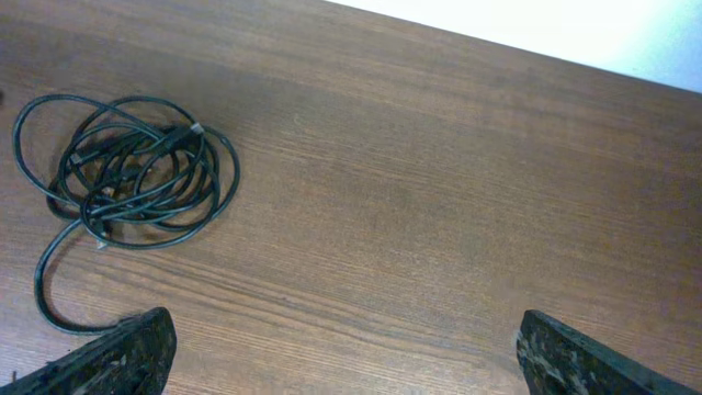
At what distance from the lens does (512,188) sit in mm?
417

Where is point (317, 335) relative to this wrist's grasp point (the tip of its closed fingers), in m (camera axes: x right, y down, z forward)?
(-0.028, 0.096, 0.241)

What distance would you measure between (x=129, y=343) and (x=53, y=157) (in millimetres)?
402

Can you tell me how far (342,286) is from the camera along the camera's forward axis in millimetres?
355

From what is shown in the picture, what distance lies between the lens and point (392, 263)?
1.210 feet

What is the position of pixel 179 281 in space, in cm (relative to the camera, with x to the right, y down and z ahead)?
(-16.2, 8.1, 34.0)

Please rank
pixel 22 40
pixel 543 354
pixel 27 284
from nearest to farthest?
pixel 543 354 → pixel 27 284 → pixel 22 40

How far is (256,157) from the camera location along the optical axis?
15.58 inches

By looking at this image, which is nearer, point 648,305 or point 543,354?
point 543,354

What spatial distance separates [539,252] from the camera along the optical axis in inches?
15.40

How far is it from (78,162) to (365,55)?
0.35 m

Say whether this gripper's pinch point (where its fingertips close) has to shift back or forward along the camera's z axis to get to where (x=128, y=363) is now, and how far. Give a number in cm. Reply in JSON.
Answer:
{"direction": "back", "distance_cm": 2.0}

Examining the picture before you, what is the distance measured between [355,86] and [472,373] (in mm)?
344

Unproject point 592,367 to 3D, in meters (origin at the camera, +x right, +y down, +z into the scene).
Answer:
(0.047, 0.033, 0.067)

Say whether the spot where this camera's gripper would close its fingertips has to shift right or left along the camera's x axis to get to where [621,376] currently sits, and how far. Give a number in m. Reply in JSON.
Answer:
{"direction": "right", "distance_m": 0.048}

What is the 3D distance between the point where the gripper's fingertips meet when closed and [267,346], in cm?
26.6

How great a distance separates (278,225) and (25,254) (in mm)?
237

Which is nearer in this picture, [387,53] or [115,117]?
[115,117]

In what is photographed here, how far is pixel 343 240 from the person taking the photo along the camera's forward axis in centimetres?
37.2

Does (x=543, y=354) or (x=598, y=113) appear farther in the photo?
(x=598, y=113)

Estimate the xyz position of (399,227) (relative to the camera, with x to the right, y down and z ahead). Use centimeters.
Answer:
(5.6, 3.3, 38.4)

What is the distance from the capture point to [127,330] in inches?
3.01

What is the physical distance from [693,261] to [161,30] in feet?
2.29

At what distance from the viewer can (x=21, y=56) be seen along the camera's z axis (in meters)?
0.41

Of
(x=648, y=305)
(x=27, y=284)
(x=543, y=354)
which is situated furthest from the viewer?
(x=648, y=305)

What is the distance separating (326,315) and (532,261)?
0.23 metres

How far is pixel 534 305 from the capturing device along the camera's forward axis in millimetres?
369
